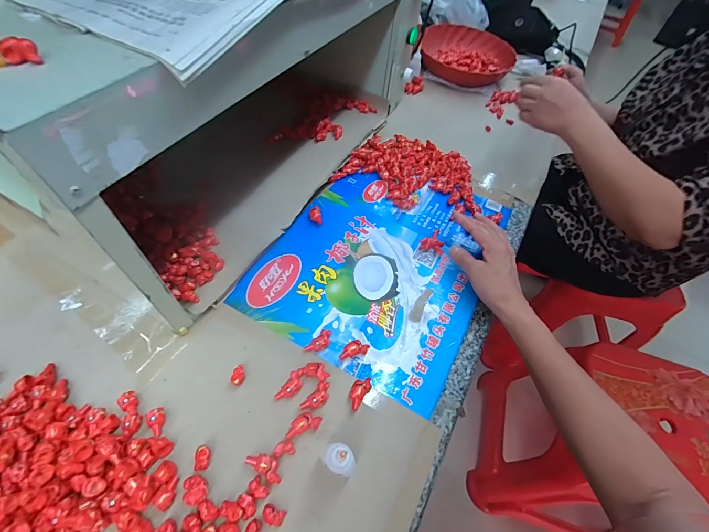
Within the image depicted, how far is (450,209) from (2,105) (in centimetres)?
51.4

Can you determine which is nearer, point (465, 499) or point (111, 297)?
point (111, 297)

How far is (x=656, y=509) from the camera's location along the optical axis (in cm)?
29.4

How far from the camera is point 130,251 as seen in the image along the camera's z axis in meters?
0.283

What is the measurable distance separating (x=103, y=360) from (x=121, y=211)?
19.8 cm

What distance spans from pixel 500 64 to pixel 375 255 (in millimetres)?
678

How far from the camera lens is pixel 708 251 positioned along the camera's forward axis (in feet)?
2.082

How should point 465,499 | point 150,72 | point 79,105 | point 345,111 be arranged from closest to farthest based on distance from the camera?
point 79,105
point 150,72
point 345,111
point 465,499

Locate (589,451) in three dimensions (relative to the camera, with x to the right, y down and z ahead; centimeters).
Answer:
(24.3, 19.2, 33.9)

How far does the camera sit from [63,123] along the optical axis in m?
0.200

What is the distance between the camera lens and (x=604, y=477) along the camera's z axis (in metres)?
0.327

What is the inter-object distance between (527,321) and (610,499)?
0.183 metres

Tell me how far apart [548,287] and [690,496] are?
0.784m

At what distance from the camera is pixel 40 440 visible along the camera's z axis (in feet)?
1.032

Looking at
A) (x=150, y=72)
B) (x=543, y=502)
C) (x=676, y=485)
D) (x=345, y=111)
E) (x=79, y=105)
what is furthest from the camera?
(x=543, y=502)

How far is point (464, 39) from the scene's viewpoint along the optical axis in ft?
2.884

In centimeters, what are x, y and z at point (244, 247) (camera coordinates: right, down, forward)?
(-15.6, -2.6, 46.5)

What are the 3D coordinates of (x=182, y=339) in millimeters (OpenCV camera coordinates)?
(-209, 89, 397)

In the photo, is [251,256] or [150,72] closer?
[150,72]

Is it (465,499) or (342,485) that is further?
(465,499)

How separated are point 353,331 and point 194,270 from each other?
0.217 metres

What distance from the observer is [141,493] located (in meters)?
0.291

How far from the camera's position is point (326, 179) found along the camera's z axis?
0.544 metres
